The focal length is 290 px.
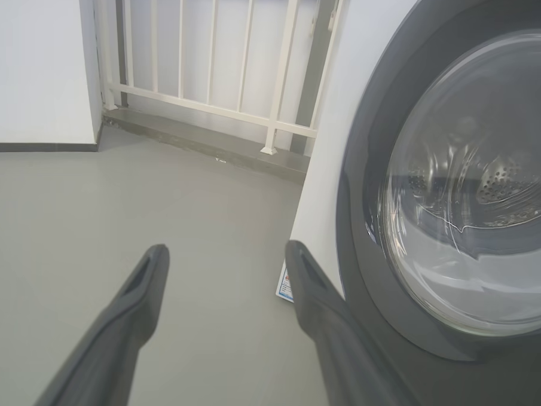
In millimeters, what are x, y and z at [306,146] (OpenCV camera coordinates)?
(164, -262, 1407)

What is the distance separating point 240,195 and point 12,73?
1085 mm

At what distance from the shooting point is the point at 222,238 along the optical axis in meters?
0.975

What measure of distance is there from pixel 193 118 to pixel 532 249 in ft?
4.893

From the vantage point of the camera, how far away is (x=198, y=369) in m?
0.581

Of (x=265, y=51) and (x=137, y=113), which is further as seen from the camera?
(x=137, y=113)

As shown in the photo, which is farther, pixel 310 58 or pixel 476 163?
pixel 310 58

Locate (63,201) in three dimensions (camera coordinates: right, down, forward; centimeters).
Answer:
(-74.8, -0.6, 99.5)

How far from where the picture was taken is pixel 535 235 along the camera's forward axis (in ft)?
1.703

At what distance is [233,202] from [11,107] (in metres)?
1.067

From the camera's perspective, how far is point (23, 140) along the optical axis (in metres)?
1.232

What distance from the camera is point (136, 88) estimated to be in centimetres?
151.5

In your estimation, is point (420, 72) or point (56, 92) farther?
point (56, 92)

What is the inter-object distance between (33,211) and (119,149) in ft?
2.008

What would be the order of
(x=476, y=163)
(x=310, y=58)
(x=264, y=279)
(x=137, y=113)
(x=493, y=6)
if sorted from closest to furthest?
(x=493, y=6), (x=476, y=163), (x=264, y=279), (x=310, y=58), (x=137, y=113)

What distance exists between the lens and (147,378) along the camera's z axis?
54.2 centimetres

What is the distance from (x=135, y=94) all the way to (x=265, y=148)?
0.797 metres

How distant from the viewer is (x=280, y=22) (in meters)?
1.162

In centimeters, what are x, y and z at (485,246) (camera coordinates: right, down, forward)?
(37.2, 7.6, 55.6)

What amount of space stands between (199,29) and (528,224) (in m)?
1.325

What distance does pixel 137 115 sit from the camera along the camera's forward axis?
5.432ft

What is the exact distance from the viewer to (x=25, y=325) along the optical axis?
0.573 m

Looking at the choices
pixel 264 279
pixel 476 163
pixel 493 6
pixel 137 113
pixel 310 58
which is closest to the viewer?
pixel 493 6
